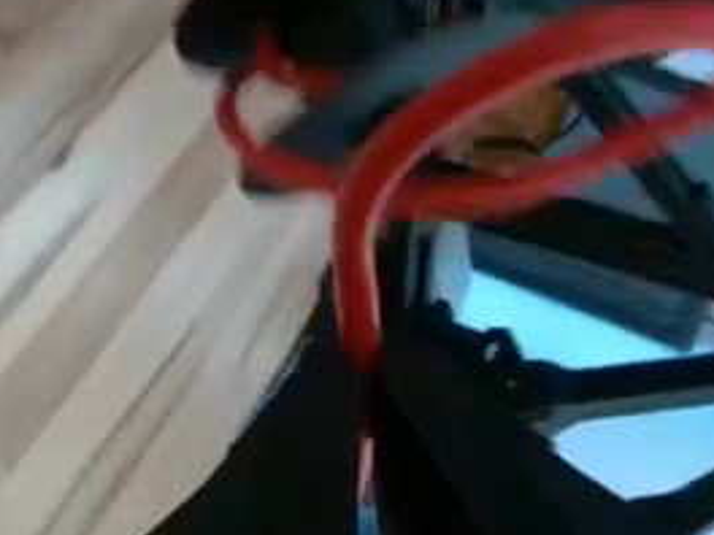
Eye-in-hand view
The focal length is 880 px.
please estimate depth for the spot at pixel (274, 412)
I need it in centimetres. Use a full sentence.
From the viewpoint of this photo, the spot at pixel (274, 412) is 7.8 cm away.
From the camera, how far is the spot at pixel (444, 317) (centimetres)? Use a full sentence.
Seen from the camera, the spot at pixel (444, 317) lies at a depth of 83.6 cm.
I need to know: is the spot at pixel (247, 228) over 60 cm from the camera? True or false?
false
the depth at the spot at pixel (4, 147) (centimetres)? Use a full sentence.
The camera is separated from the spot at pixel (4, 147) by 23.7 cm.
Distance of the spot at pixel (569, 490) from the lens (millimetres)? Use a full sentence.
From the viewpoint of this photo, the spot at pixel (569, 490) is 67 mm away.
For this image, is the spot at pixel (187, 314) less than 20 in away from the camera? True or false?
true
